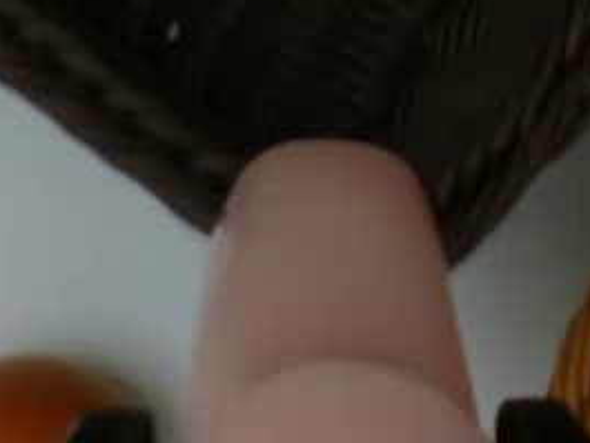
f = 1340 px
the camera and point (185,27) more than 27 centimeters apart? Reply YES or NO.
YES
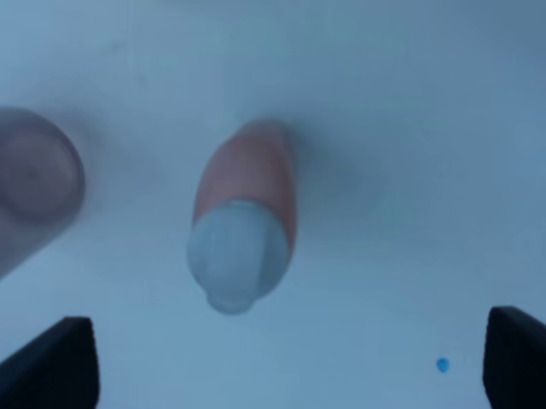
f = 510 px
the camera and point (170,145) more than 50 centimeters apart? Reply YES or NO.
NO
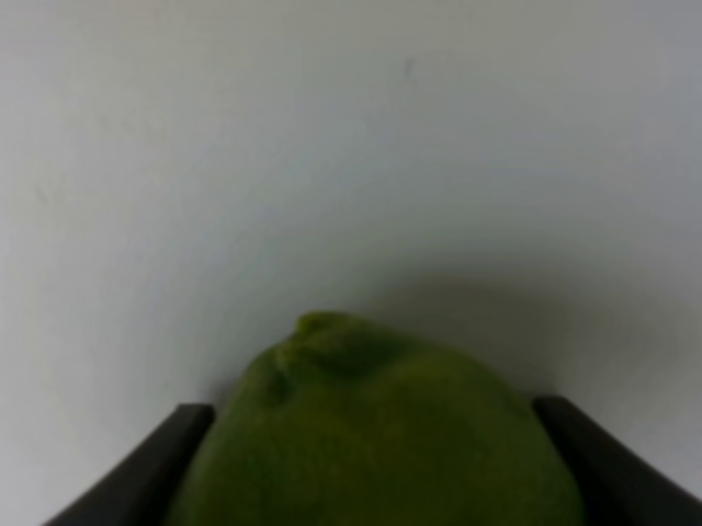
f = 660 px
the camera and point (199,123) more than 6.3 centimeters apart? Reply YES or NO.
YES
